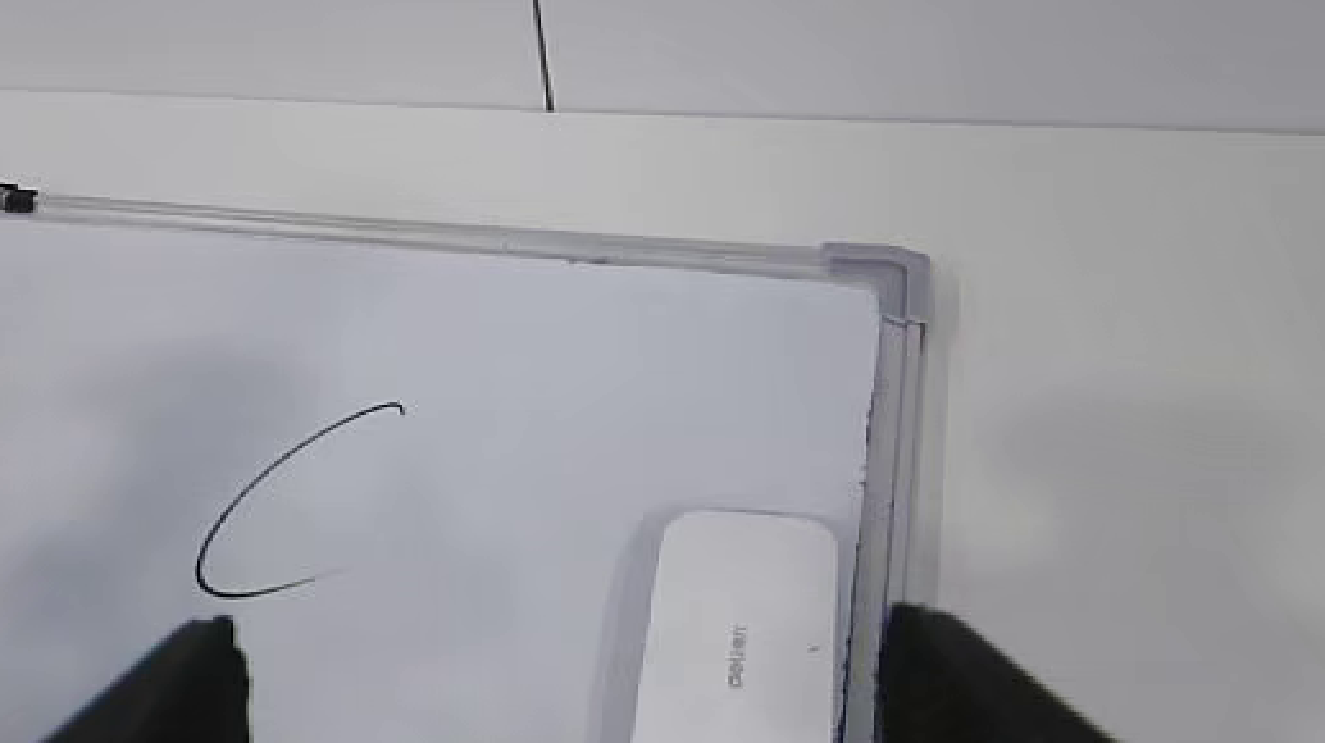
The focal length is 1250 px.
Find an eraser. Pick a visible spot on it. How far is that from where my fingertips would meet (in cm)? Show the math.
Where the fingertips would meet: at (555, 695), depth: about 12.1 cm
Eraser: at (739, 695), depth: about 41.4 cm
Ahead = object depth - fingertip depth = 41.4 - 12.1 = 29.3 cm
Right of the fingertips: about 5.8 cm
Down from the fingertips: about 6.1 cm
Distance = sqrt(ahead^2 + right^2 + down^2) = sqrt(29.3^2 + 5.8^2 + 6.1^2) = 30.5 cm
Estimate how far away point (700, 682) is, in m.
0.418
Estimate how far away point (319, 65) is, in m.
0.700
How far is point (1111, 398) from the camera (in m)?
0.508
